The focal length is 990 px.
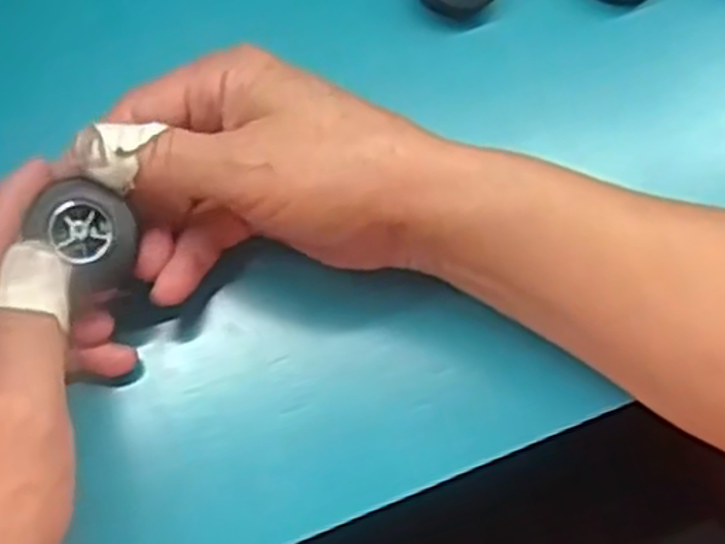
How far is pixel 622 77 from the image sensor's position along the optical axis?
1.389 ft

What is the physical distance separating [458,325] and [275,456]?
82 mm

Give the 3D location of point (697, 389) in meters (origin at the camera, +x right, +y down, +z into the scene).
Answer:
(0.109, 0.038, 0.329)

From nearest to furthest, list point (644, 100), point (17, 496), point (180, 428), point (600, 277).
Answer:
1. point (17, 496)
2. point (600, 277)
3. point (180, 428)
4. point (644, 100)

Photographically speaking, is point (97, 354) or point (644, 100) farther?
point (644, 100)

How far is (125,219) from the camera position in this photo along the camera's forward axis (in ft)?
1.07

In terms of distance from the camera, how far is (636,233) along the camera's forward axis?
0.32 meters

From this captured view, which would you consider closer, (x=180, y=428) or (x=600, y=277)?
(x=600, y=277)

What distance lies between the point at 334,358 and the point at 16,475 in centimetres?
12.7

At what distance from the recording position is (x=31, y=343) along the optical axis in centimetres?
29.6

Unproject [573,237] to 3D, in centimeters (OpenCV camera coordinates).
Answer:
(6.7, -1.1, 31.6)

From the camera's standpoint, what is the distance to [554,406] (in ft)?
1.18

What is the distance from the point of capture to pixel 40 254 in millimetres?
306

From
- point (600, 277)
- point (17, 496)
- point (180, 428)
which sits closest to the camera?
point (17, 496)

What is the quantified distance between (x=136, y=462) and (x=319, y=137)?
135mm

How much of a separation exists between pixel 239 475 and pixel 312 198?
0.11m

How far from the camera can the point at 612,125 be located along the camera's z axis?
420 mm

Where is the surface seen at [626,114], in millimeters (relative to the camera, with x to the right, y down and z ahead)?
(112, -67, 421)

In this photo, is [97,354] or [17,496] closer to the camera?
[17,496]

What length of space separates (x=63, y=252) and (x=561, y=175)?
0.17m

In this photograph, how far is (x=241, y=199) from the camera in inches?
12.20

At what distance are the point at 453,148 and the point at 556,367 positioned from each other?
3.74 inches

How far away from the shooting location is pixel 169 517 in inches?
13.67
